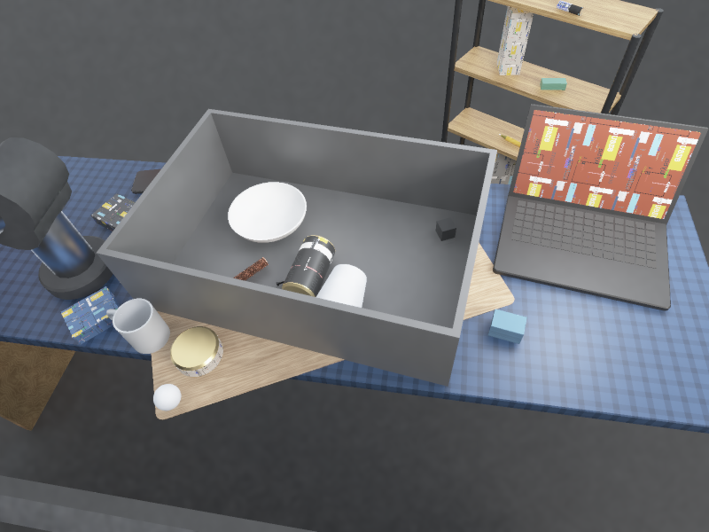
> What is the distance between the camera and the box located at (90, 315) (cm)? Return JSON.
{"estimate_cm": 88.6}
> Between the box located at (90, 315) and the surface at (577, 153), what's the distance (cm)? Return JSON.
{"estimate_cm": 98.2}
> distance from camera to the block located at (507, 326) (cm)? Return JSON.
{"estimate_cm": 80.9}
